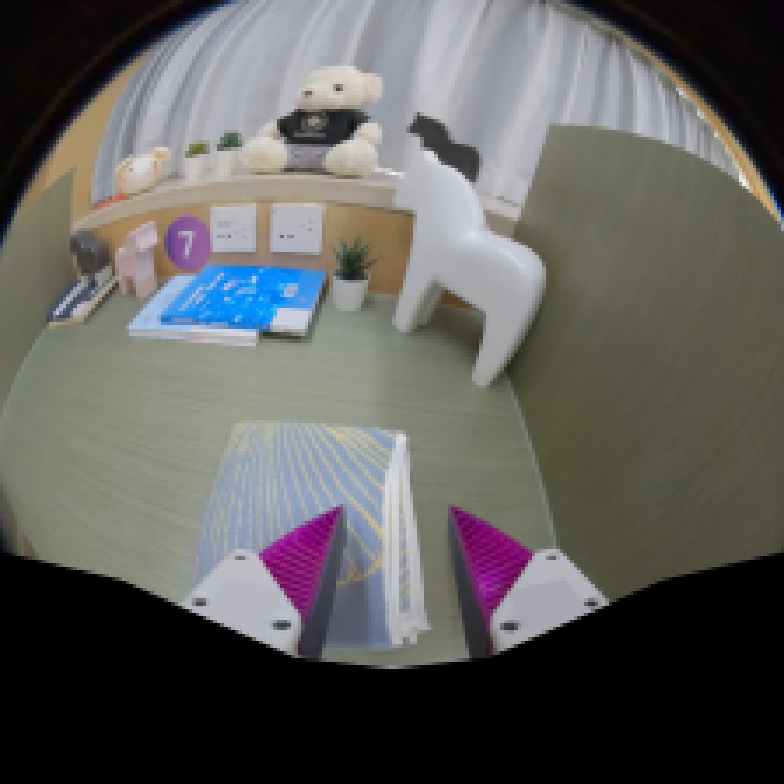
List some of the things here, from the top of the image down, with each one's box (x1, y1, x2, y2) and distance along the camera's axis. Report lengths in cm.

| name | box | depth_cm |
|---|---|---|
| dark grey figurine | [410, 112, 480, 182] | 37.3 |
| white horse figurine | [392, 150, 546, 388] | 33.6 |
| white wall socket | [270, 203, 326, 256] | 42.9 |
| white wall socket | [210, 203, 256, 252] | 41.5 |
| purple round sign | [164, 217, 210, 273] | 42.2 |
| small potted plant | [329, 238, 378, 312] | 45.5 |
| blue book | [161, 266, 326, 336] | 41.3 |

